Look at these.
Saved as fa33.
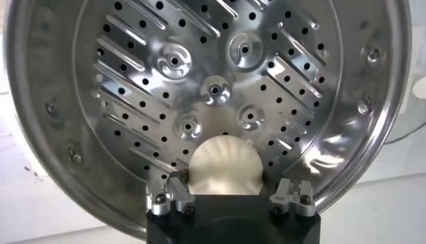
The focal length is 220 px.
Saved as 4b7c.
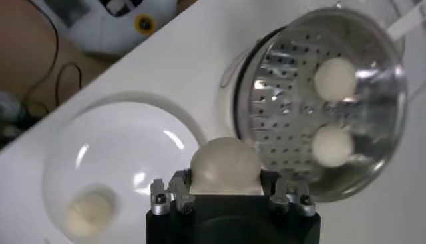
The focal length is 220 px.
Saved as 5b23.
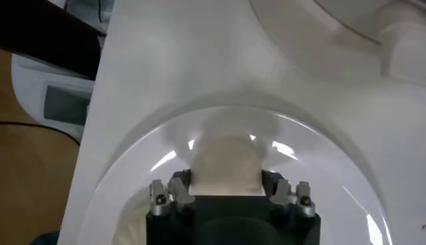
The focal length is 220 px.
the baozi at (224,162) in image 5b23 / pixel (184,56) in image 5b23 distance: 134 mm
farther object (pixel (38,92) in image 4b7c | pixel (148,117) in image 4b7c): Pixel (38,92) in image 4b7c
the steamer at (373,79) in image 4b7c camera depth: 416 mm
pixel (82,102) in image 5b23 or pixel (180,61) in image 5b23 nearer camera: Pixel (180,61) in image 5b23
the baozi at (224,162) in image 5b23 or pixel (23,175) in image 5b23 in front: The baozi at (224,162) in image 5b23
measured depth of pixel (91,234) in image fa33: 482 mm
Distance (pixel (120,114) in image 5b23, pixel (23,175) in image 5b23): 1136 mm
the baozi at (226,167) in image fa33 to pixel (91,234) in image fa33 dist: 439 mm
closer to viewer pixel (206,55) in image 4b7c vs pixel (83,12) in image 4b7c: Pixel (206,55) in image 4b7c
